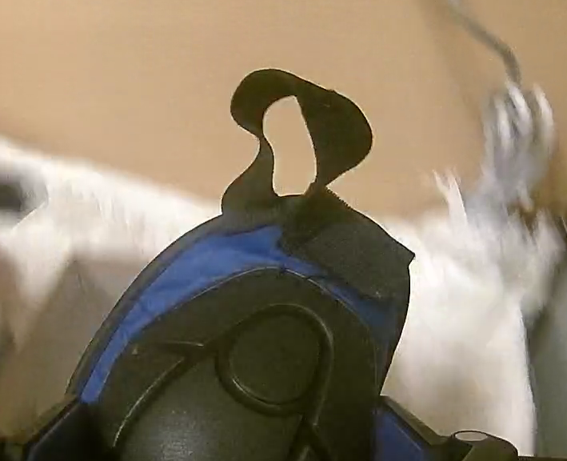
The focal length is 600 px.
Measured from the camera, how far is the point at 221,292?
12.8 centimetres

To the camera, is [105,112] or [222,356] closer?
[222,356]

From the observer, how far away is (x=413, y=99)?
36.3cm

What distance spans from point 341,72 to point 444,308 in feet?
0.533

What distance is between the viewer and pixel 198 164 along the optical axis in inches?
16.46

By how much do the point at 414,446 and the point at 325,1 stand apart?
0.302 m

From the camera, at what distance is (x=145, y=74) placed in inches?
15.40

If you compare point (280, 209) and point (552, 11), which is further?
point (552, 11)

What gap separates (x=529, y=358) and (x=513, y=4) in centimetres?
20.8

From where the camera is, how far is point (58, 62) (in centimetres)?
39.8

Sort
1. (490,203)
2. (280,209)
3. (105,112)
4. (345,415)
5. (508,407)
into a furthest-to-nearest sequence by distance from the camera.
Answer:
(105,112)
(490,203)
(508,407)
(280,209)
(345,415)

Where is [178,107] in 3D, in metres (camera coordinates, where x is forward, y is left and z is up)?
(0.400, 0.071, 0.085)

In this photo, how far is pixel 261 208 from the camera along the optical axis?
0.142 meters

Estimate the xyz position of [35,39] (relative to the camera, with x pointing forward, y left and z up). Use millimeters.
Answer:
(391, 178, 143)

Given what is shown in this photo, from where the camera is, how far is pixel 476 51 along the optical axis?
1.108 ft

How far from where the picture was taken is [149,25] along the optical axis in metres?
0.372

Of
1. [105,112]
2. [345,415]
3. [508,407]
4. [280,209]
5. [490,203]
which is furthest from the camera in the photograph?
[105,112]

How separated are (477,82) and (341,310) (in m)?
0.268

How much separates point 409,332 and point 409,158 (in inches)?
4.43

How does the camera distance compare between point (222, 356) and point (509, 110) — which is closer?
point (222, 356)

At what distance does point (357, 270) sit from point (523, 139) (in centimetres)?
21.9

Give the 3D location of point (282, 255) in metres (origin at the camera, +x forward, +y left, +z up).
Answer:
(0.135, 0.000, -0.006)

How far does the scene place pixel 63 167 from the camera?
41.9 cm
